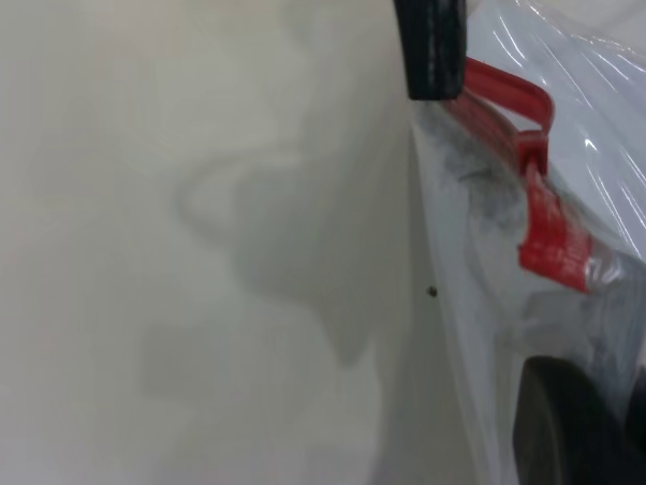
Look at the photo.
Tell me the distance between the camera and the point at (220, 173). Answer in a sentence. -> That's 32.2 cm.
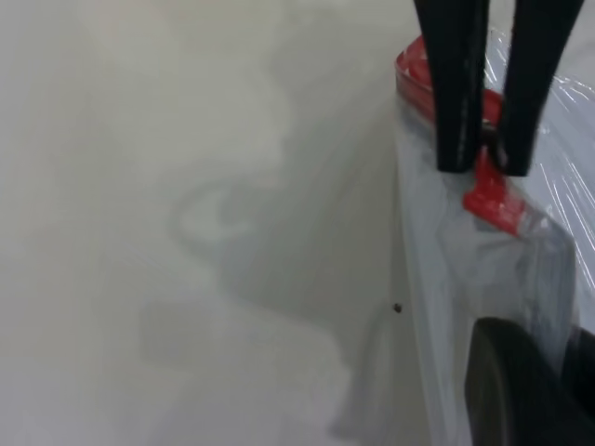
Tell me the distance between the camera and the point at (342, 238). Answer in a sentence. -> That's 30.8 cm.
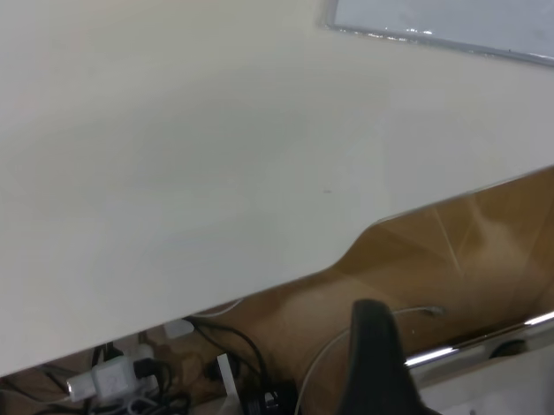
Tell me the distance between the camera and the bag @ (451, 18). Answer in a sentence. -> That's 46.6 cm.
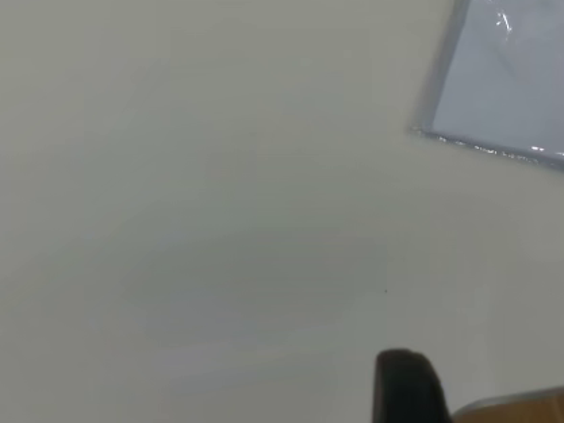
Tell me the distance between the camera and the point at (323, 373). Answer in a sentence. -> That's 47.0 cm.
